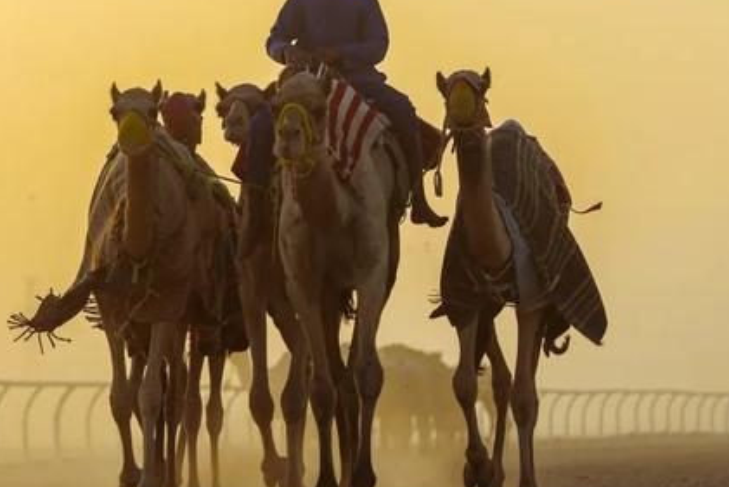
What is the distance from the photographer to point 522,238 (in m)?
16.6

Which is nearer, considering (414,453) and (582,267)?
(582,267)

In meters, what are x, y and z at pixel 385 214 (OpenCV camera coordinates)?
(0.14, -0.20, 16.62)

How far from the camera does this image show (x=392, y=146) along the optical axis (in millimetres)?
17209

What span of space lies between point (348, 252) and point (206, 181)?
2179mm

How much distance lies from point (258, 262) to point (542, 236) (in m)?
2.69

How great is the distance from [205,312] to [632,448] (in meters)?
41.0

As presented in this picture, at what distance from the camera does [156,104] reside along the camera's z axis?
54.4ft

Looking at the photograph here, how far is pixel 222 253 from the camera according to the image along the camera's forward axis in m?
19.0

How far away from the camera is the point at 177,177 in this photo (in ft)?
56.5

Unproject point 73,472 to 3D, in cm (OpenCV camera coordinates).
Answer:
(-541, 425, 4629)

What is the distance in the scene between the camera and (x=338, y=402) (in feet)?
62.3

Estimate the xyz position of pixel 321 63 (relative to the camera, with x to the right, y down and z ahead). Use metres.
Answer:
(-0.30, -1.24, 17.22)

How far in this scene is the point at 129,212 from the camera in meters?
16.8

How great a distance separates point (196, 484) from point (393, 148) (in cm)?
474

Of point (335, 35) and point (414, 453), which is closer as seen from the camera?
point (335, 35)

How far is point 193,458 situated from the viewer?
20.8 m

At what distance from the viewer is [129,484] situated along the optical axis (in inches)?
729

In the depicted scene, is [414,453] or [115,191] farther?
[414,453]

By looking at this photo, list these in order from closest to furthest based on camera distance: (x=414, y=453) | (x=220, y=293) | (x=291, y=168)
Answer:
1. (x=291, y=168)
2. (x=220, y=293)
3. (x=414, y=453)

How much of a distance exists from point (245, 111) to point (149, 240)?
2.51m

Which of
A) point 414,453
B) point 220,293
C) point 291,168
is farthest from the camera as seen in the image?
point 414,453

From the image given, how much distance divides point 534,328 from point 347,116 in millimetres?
1856
